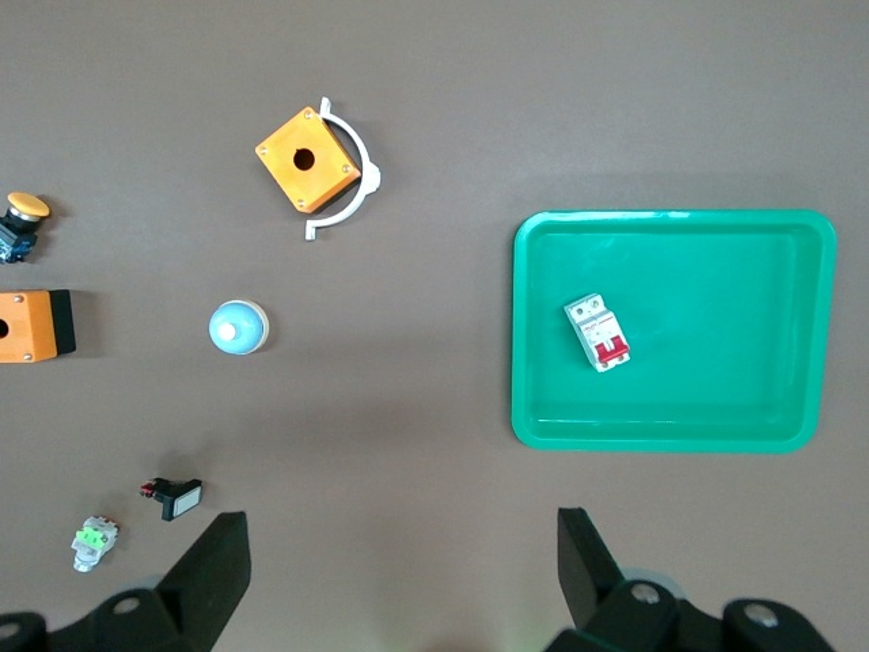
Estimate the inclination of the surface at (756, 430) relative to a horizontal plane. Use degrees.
47
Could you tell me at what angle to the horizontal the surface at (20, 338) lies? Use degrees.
4
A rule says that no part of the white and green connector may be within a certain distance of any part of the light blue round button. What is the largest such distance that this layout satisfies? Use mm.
285
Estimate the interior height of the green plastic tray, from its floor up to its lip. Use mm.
26
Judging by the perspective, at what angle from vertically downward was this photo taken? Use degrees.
9
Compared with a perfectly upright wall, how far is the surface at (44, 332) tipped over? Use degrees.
1
